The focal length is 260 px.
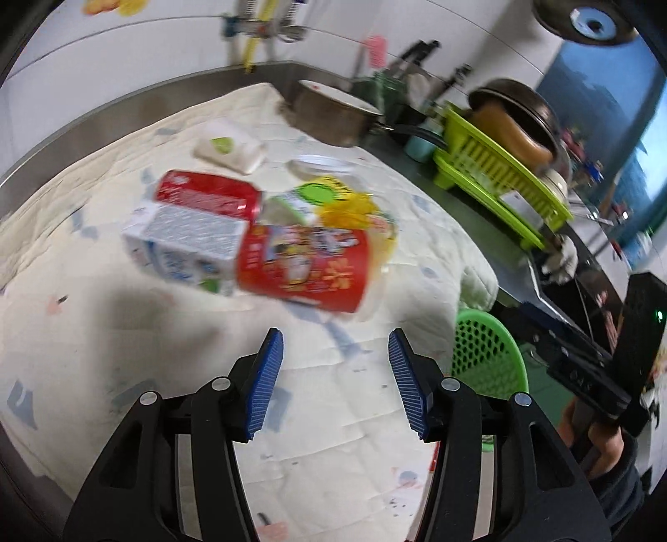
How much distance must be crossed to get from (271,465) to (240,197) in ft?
0.766

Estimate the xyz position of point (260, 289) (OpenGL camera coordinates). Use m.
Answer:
(-0.065, -0.017, -0.214)

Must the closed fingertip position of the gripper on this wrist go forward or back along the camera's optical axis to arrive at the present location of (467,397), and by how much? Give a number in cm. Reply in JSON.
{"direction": "back", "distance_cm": 6.2}

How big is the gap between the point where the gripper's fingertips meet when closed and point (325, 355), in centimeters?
10.7

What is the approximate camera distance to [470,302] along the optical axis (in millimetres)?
465

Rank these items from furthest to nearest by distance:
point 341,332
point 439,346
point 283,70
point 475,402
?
point 283,70
point 439,346
point 341,332
point 475,402

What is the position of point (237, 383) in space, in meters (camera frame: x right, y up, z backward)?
(-0.035, -0.040, -0.080)

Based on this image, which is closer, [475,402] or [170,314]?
[475,402]

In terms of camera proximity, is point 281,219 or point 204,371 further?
point 281,219

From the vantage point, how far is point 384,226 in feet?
0.838

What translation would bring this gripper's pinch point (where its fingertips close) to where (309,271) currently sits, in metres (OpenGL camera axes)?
(-0.020, 0.033, -0.069)

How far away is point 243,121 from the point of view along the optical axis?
1.383 ft

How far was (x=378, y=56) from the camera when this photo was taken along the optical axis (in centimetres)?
45.5

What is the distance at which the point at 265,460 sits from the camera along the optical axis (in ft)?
0.505

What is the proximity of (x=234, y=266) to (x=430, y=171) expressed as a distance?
1.932 ft

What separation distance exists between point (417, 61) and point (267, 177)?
656 mm

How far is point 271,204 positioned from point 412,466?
30.3 cm

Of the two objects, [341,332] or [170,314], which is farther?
[341,332]

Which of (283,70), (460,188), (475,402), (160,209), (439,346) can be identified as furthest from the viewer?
(460,188)

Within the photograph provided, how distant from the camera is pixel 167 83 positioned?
23.9 cm

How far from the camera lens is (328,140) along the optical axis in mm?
465

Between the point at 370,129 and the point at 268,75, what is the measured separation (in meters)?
0.271

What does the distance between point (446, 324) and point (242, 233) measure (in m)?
0.259

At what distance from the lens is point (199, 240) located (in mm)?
175

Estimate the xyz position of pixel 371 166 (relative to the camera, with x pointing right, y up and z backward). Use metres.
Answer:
(0.070, 0.204, -0.475)

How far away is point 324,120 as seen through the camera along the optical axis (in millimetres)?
431

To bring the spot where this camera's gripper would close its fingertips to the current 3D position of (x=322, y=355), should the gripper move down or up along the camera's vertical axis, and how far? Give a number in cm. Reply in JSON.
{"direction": "down", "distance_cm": 4.4}
